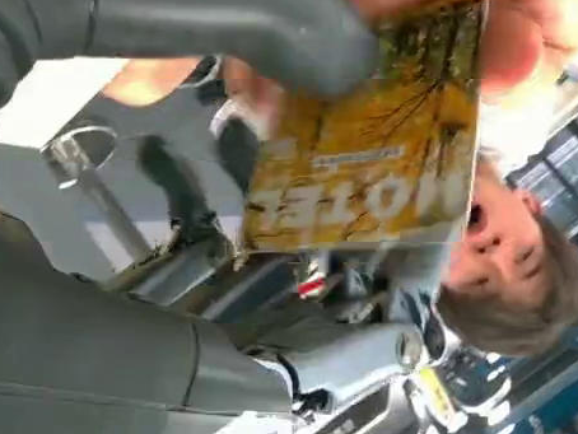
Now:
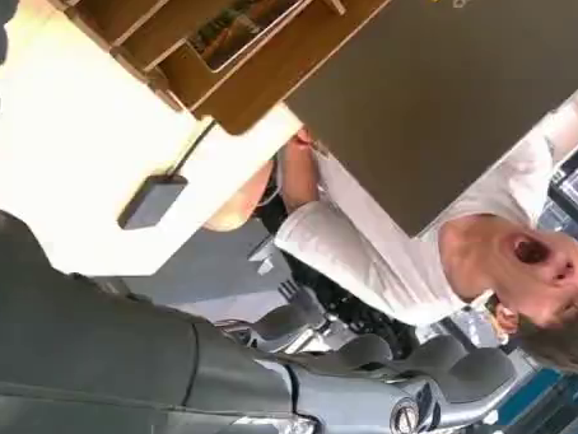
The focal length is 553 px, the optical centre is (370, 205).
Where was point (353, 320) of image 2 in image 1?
hidden
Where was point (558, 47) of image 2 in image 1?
out of view
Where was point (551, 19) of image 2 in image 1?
out of view
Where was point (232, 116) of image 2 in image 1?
out of view
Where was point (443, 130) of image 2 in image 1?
out of view
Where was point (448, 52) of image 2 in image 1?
out of view
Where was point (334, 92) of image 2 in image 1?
out of view
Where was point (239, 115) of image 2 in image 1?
out of view
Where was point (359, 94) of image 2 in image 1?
out of view
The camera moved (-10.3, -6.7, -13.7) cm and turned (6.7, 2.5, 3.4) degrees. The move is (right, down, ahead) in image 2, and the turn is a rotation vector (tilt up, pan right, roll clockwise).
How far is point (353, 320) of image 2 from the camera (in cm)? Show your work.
Same point in image 1: hidden, so can't triangulate
Depth ≈ 215.0 cm
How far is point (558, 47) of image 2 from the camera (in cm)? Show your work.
Same point in image 1: out of view, so can't triangulate
Depth ≈ 39.8 cm
